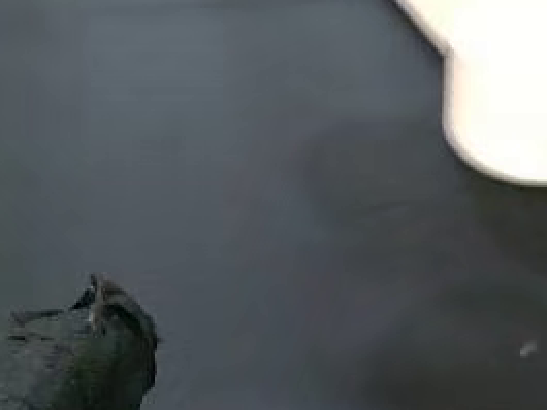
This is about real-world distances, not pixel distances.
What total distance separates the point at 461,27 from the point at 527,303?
8.7cm

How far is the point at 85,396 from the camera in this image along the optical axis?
8.2 cm

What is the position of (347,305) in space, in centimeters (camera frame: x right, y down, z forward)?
(2.1, 2.8, 23.2)

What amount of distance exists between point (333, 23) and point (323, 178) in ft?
0.305

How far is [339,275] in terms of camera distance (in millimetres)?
241

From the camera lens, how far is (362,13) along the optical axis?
0.343 m

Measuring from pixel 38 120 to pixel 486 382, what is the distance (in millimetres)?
181

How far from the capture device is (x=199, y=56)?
1.069 ft

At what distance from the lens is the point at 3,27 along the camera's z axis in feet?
1.141

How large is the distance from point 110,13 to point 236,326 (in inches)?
6.87

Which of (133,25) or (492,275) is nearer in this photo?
(492,275)

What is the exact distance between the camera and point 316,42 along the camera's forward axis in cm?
32.9

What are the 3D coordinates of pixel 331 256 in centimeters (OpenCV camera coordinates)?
(1.7, 1.5, 24.7)

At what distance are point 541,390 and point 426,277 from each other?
0.049 metres

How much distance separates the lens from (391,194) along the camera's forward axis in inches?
10.30

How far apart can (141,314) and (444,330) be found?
0.444 ft

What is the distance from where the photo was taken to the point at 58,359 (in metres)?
0.082

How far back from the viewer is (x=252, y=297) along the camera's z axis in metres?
0.237

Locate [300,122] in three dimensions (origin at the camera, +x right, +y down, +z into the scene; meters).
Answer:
(0.009, -0.028, 0.292)
